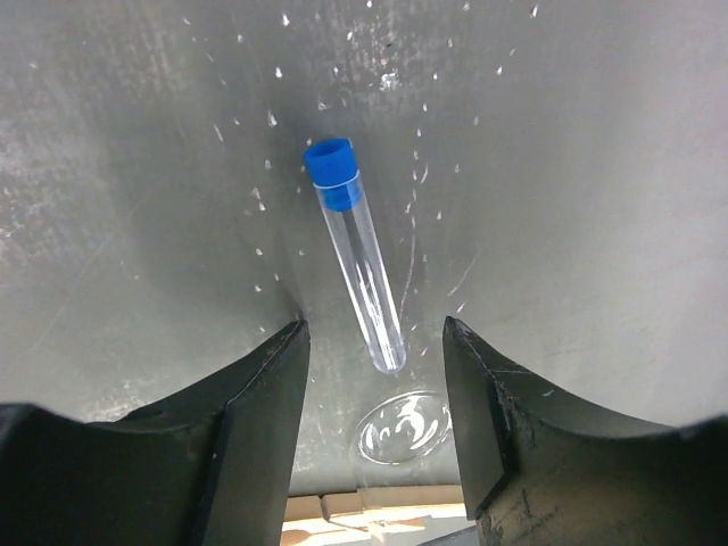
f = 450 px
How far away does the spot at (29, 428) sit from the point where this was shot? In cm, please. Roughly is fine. Its depth is about 4 cm.
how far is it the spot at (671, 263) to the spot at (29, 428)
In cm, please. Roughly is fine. It's about 22 cm.
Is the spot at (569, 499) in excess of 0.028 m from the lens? Yes
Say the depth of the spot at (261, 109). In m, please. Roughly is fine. Somewhere near 0.11 m.
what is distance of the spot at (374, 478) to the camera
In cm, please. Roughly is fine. Close to 20 cm.
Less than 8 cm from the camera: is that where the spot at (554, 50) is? No
